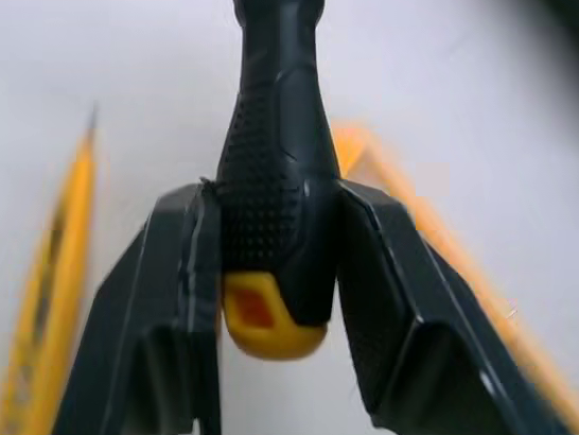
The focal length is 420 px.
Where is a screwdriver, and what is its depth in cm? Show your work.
Location: (278, 168)
Opposite edges: (221, 159), (335, 159)
Size in the image = 335 - 221 = 114 px
Actual size ≈ 2.3 cm
Distance = focal length · actual size / size in the image = 420 · 2.3 / 114 = 8.5 cm
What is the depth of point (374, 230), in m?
0.067
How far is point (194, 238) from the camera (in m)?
0.069
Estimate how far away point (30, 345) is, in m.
0.125
